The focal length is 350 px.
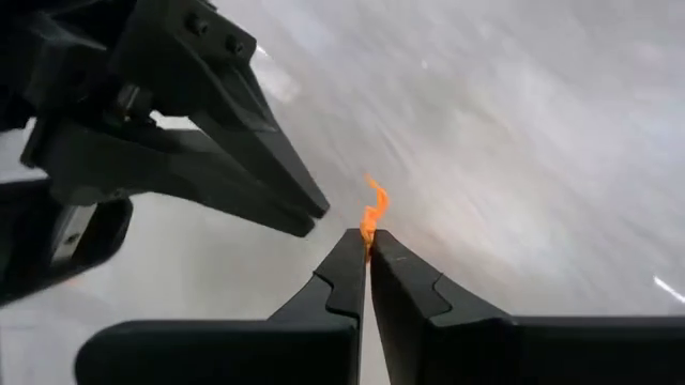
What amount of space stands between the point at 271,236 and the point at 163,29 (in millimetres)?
108

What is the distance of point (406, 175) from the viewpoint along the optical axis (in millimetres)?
151

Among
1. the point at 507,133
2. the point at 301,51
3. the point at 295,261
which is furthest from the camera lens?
the point at 301,51

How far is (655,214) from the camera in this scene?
4.18 inches

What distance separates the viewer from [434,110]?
152 millimetres

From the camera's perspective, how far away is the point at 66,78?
10.6cm

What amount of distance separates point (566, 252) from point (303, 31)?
0.580ft

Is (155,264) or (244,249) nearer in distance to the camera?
(244,249)

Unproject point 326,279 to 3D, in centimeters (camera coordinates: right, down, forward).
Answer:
(-0.3, 1.8, 7.3)

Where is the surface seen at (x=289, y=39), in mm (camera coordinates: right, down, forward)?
(-30, -93, 211)

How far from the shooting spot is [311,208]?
0.123 metres

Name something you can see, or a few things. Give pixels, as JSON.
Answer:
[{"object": "small orange spider", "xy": [374, 210]}]

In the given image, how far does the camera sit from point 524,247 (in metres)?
0.122

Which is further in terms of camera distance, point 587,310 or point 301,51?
point 301,51

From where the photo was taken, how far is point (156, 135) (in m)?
0.122

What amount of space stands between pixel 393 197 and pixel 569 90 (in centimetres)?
7.7

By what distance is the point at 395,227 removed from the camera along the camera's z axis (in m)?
0.148

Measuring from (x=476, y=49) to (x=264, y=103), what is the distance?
3.66 inches
